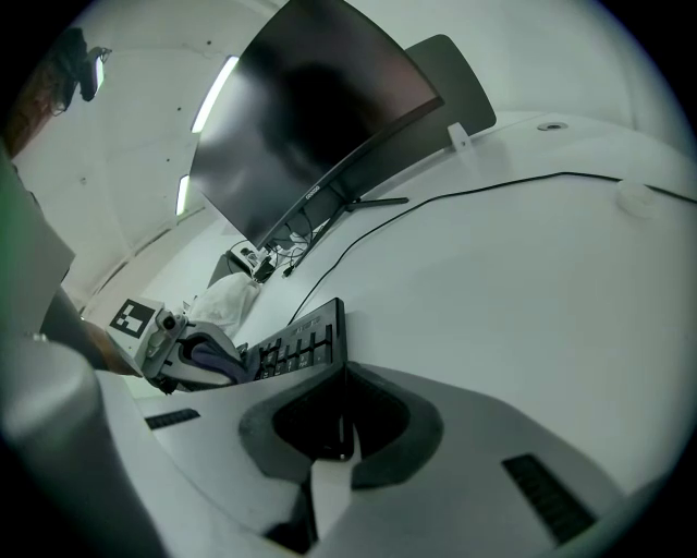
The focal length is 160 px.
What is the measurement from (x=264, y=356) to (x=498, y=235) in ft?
0.837

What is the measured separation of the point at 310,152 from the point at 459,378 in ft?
1.315

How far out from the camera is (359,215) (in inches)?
14.55

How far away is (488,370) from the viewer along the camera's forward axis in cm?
6.4

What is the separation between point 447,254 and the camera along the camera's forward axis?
5.25 inches

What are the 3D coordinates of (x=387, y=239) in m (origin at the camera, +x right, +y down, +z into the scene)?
(0.055, -0.058, 0.221)

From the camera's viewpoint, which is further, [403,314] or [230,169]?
[230,169]

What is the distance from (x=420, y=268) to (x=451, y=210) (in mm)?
91

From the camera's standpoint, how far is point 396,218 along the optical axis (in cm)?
24.1

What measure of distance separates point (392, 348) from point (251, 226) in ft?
1.712

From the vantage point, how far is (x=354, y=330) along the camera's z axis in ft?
0.489

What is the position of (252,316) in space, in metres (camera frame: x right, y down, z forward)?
(-0.281, 0.106, 0.441)

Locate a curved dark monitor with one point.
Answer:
(317,114)

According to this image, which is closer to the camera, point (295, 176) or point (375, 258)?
point (375, 258)

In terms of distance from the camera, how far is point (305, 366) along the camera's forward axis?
127 mm

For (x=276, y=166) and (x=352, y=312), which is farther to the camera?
(x=276, y=166)

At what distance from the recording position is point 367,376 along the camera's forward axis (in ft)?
0.297

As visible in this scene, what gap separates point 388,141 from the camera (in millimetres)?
304
